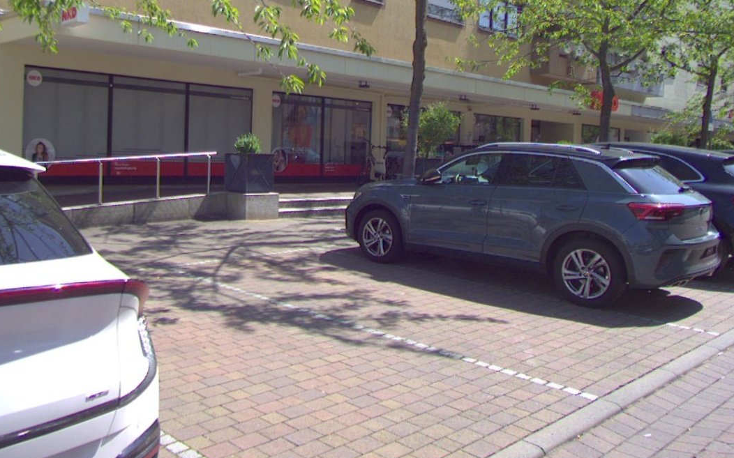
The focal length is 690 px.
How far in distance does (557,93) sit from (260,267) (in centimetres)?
1744

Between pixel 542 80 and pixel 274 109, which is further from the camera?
pixel 542 80

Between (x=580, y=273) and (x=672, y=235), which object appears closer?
(x=672, y=235)

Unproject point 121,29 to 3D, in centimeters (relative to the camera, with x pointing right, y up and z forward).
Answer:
(-420, 328, 1121)

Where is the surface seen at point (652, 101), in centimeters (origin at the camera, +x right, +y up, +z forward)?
(1319, 585, 3476)

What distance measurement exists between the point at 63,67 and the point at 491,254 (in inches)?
364

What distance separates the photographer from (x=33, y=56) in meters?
12.1

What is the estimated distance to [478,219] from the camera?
803 cm

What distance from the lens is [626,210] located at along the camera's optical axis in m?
7.11

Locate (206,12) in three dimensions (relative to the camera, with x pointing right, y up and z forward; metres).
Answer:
(-3.60, 4.69, 15.01)

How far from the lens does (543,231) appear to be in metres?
7.59

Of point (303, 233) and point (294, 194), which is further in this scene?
point (294, 194)

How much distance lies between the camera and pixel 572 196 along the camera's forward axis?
24.3 feet

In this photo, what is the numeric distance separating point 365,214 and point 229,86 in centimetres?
810

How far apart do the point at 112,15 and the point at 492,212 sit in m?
7.20

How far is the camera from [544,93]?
22.6 metres

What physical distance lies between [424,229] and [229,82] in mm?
8820

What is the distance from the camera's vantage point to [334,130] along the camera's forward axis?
775 inches

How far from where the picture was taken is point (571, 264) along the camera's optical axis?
24.6ft

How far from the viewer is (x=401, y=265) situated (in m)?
8.78

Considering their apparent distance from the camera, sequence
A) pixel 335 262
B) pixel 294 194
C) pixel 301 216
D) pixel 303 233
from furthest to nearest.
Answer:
1. pixel 294 194
2. pixel 301 216
3. pixel 303 233
4. pixel 335 262

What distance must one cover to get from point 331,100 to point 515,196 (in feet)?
40.7

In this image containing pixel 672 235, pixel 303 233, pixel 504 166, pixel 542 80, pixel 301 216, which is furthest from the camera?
pixel 542 80
